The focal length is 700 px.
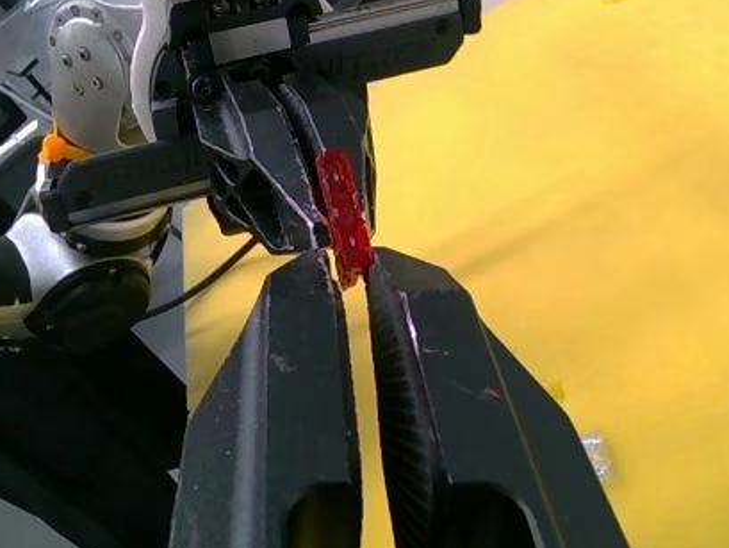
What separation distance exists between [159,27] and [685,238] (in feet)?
0.831

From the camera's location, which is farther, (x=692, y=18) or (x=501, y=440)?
(x=692, y=18)

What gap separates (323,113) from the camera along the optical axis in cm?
14.0

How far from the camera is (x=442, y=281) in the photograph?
0.085m

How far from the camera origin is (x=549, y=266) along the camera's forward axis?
1.146 ft

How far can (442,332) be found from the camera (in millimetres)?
74

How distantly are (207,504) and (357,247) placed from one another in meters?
0.047

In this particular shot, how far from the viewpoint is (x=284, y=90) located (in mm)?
152

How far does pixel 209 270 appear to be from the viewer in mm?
477

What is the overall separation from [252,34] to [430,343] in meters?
0.112

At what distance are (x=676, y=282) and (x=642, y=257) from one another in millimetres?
21

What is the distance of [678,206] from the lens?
33.8cm

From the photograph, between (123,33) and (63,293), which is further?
(63,293)

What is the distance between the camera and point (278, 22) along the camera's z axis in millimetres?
160

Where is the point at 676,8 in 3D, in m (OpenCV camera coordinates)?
(0.189, -0.161, 0.429)

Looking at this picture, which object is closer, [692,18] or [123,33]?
[123,33]

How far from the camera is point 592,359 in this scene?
0.309 metres

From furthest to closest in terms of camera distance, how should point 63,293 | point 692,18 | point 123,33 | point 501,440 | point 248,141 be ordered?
point 692,18 > point 63,293 > point 123,33 > point 248,141 > point 501,440

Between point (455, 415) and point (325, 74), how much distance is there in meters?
0.117

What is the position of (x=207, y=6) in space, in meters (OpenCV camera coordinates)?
(-0.037, -0.064, 0.159)

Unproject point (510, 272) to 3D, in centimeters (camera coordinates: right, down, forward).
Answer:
(7.2, -0.1, 35.8)

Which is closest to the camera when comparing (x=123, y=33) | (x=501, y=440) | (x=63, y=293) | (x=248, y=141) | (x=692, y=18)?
(x=501, y=440)

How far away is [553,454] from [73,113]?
253 millimetres
